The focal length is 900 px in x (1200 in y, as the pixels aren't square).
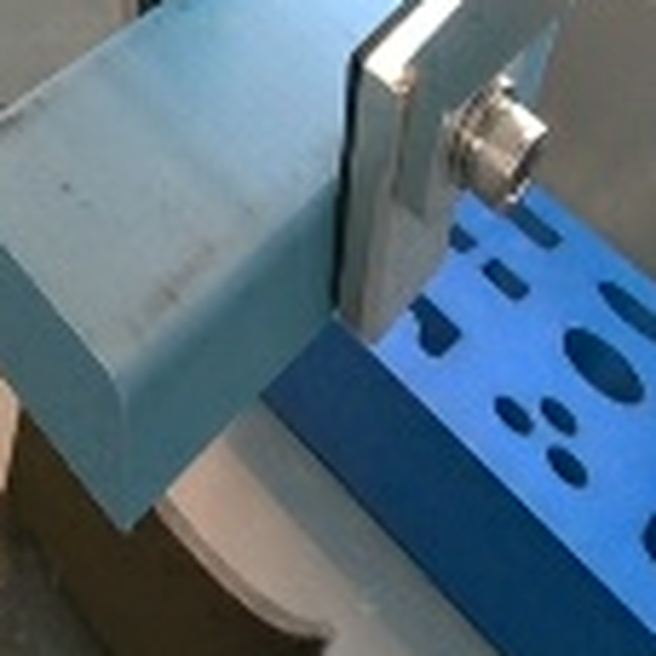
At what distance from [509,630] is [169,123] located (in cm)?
27.7

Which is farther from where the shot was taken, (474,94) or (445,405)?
(445,405)

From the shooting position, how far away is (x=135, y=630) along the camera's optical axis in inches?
10.79

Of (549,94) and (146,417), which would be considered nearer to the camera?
(146,417)

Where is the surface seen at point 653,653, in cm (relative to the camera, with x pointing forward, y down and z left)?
(33.4, 8.8, -11.6)

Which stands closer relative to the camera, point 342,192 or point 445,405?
point 342,192

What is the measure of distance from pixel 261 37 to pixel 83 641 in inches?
7.50

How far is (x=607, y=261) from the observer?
531mm

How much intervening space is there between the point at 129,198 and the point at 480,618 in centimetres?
28.4

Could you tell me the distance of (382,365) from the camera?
37.0 centimetres

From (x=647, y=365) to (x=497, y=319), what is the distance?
8.8 centimetres

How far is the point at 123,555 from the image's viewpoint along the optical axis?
0.888ft

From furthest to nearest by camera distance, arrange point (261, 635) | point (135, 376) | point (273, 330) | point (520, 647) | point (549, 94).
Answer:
point (549, 94) → point (520, 647) → point (261, 635) → point (273, 330) → point (135, 376)

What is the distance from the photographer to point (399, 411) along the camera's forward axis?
14.57 inches

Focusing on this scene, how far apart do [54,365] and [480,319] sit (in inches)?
12.96

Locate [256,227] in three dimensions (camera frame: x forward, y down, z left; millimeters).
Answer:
(120, -10, 10)

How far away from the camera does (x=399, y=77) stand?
0.11 metres

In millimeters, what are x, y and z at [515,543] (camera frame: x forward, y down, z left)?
(355, 63, -71)

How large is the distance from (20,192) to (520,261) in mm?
393

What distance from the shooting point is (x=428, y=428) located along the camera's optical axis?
36.5 centimetres

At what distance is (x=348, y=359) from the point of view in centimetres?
37.8

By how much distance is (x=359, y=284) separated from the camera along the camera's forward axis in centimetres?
13.0

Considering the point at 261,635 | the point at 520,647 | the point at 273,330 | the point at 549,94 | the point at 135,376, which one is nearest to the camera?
the point at 135,376
